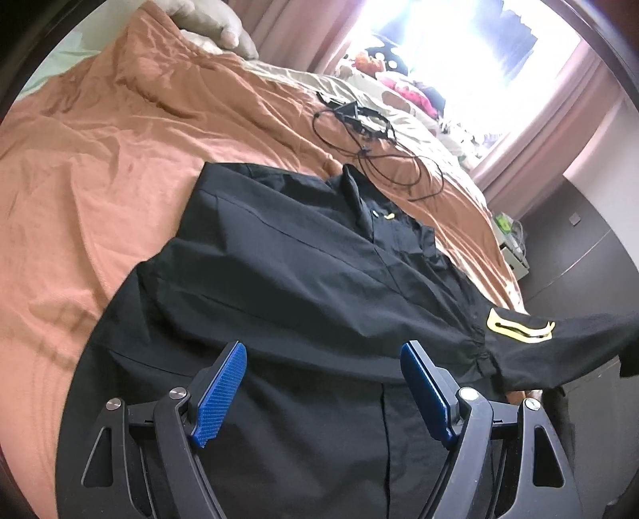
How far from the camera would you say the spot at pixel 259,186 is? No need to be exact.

roughly 31 centimetres

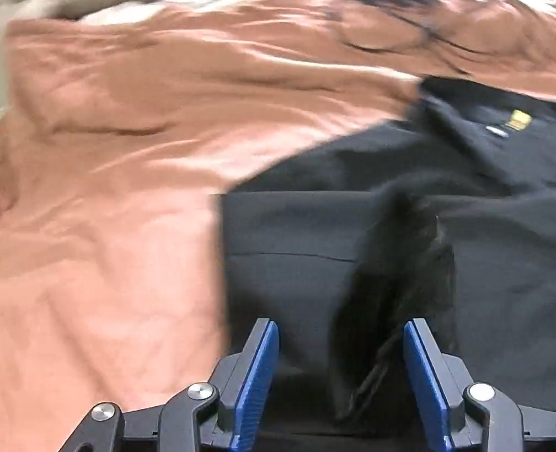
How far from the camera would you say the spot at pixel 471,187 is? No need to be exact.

roughly 26 centimetres

